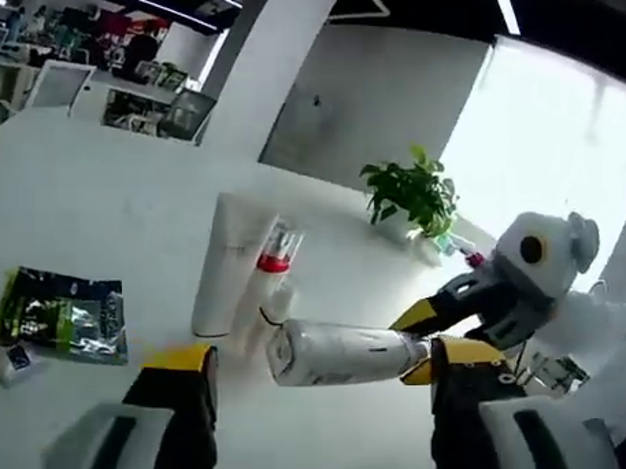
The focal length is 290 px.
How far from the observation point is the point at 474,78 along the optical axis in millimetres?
2160

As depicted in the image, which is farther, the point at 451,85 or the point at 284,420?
the point at 451,85

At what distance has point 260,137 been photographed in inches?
119.24

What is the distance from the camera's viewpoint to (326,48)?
3.51 meters

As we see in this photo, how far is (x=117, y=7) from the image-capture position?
279.8cm

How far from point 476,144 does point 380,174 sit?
1.77m

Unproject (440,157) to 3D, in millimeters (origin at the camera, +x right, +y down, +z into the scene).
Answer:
(1173, -698, 2411)

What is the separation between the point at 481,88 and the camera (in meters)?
2.15

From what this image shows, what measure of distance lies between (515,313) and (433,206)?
0.85m

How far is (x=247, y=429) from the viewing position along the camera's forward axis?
0.23 m

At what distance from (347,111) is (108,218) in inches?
125.74

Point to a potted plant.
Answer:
(411, 194)

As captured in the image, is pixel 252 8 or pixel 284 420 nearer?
pixel 284 420

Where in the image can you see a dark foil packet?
(66,314)

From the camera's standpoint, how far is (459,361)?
0.09 m

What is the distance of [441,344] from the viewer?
0.10 meters

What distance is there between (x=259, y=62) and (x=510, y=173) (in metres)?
2.60

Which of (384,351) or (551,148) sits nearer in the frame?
(384,351)

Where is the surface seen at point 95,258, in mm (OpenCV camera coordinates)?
(-296, 40, 311)

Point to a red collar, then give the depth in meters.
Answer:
[274,266], 0.280 meters
